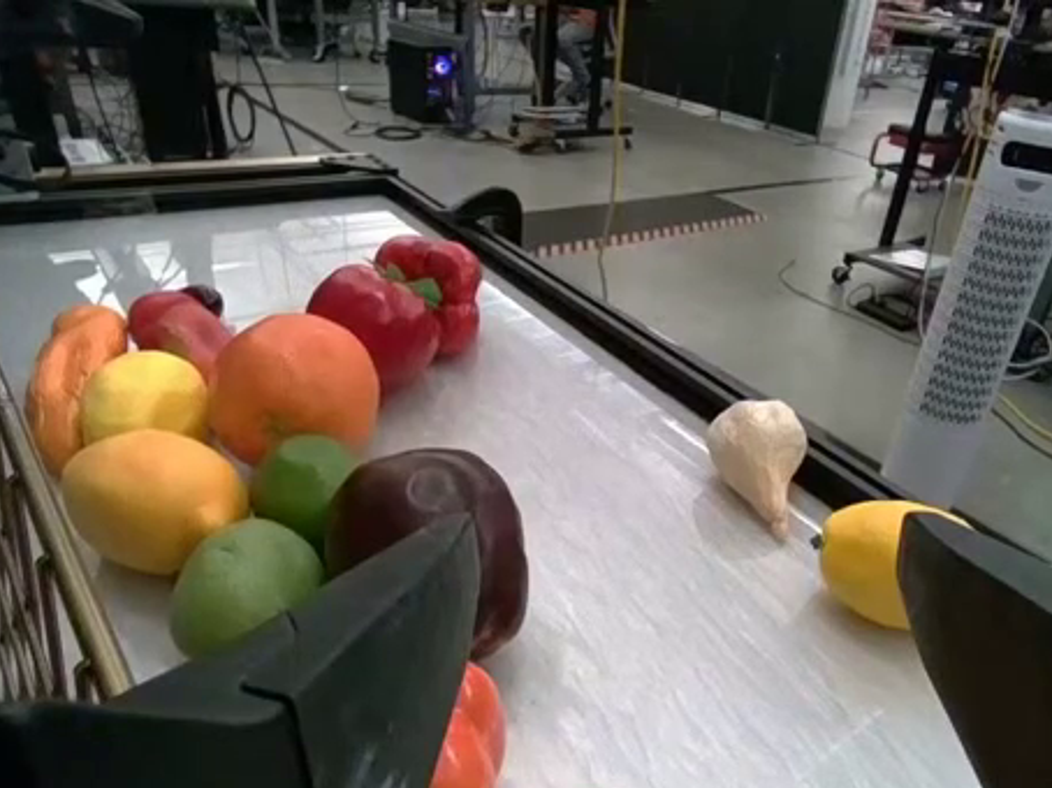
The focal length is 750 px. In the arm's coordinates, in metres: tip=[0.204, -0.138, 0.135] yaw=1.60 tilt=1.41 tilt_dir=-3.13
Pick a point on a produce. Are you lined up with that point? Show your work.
Produce: pixel (290, 383)
Going straight down, the gripper lands: below the image
Offset right in the image ~ -0.142 m
Offset up in the image ~ 0.199 m
Image right, in the arm's axes = (cos(yaw), sin(yaw)) = (cos(1.60), sin(1.60)) = (-0.029, 1.000)
Image up, in the arm's axes = (-sin(yaw), cos(yaw)) = (-1.000, -0.029)
Move = offset right * image right + offset up * image up = -0.142 * (-0.029, 1.000) + 0.199 * (-1.000, -0.029) = (-0.195, -0.148) m
New position = tip + move = (0.204, -0.138) + (-0.195, -0.148) = (0.009, -0.286) m
Length of the move = sqrt((-0.195)**2 + (-0.148)**2) = 0.245 m
Lined up (within 0.02 m)? 0.245 >= 0.02, so no
